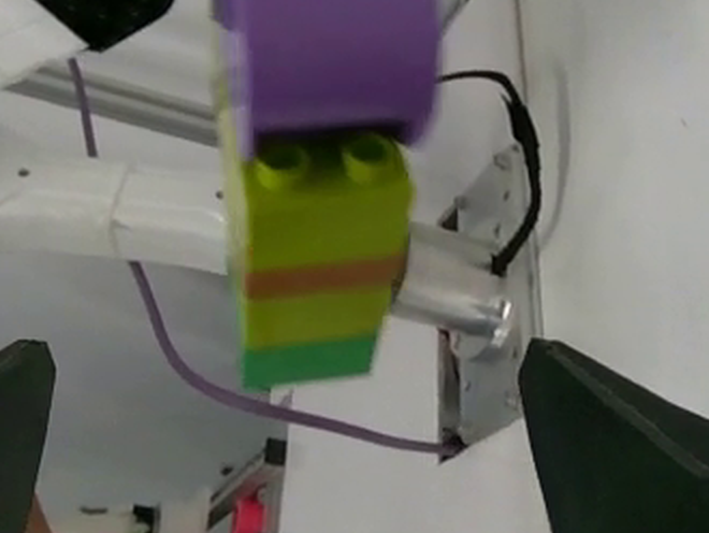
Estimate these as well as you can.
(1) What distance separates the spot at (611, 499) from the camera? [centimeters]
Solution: 11.1 centimetres
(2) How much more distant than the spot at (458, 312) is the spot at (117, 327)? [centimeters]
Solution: 96.4 centimetres
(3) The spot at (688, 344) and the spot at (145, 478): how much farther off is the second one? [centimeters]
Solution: 178.2 centimetres
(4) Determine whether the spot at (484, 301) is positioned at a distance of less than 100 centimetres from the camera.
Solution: Yes
